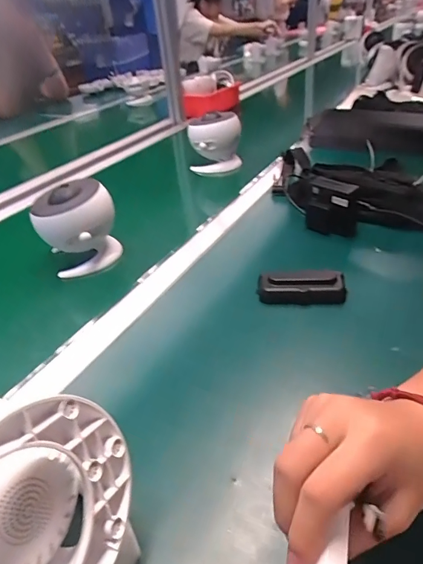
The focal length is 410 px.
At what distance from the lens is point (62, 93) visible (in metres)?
1.809

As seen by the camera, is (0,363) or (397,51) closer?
(0,363)

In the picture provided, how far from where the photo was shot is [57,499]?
0.792ft

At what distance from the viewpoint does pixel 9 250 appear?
0.723 m

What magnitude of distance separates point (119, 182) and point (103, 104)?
1.753 ft

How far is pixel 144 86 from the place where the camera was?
1.673 meters

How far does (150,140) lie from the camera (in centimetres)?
130.5

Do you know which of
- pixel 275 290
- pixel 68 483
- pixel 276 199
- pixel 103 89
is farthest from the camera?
pixel 103 89

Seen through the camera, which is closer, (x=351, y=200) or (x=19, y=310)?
(x=351, y=200)

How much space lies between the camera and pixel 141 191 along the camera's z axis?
152.9 cm

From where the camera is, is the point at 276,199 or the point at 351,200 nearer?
the point at 351,200

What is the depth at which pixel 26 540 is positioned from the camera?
22.1cm

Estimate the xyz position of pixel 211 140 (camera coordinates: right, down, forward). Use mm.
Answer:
(1, -300, 860)

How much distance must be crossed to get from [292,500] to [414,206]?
1.708 ft

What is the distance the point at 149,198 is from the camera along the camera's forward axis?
1.565 metres

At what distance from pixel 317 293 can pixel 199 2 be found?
2.566 meters

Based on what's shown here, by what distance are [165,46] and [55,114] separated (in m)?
0.791

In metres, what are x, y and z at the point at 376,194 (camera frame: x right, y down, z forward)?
(0.259, -0.137, 0.636)

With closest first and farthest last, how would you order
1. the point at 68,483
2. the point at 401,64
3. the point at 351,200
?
the point at 68,483, the point at 351,200, the point at 401,64

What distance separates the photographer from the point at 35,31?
1.491 m

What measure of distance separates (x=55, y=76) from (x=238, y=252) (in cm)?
154.5

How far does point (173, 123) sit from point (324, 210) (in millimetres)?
844

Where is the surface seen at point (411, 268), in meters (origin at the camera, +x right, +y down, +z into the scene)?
(0.272, -0.018, 0.551)
